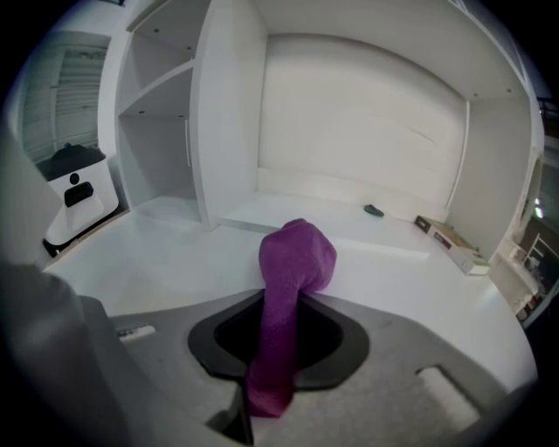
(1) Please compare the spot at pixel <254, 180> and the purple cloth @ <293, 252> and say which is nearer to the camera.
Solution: It's the purple cloth @ <293, 252>.
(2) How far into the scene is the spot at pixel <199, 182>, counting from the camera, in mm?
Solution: Its depth is about 159 mm.
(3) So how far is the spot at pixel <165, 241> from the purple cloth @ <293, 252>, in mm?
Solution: Around 201 mm.
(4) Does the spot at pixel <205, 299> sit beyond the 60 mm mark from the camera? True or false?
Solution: True.
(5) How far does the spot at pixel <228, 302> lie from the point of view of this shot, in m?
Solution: 0.076 m from the camera.
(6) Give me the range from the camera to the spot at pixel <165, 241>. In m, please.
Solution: The camera is 0.166 m from the spot at pixel <165, 241>.
